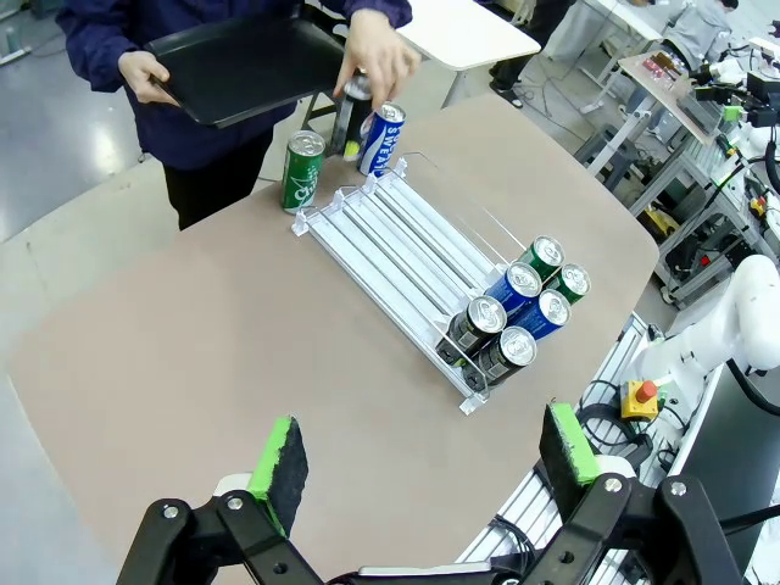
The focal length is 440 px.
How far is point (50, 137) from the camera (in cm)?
157.9
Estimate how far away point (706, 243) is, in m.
2.193
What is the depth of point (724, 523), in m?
0.480
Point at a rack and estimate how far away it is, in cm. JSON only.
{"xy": [416, 262], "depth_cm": 69.1}
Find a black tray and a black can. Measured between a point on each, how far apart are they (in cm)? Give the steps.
Black tray: pixel (239, 67), depth ≈ 49.7 cm
Black can: pixel (510, 350), depth ≈ 52.0 cm
Difference across the image ≈ 50.8 cm
Depth difference = 52.0 - 49.7 = 2.3 cm
Straight-line distance = √(difference across the image² + depth difference²) = √(50.8² + 2.3²) = 50.9 cm
